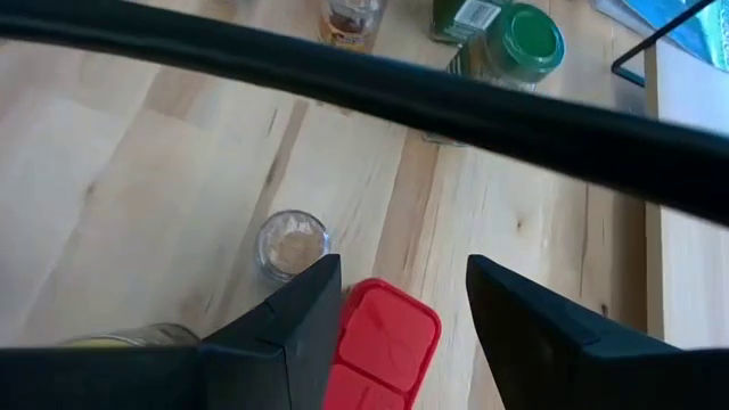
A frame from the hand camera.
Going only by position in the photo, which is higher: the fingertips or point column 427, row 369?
The fingertips

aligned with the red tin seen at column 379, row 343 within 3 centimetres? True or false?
False

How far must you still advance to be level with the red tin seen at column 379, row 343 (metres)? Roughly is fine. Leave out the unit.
0.03

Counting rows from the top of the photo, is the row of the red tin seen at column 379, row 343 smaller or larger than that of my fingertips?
Larger

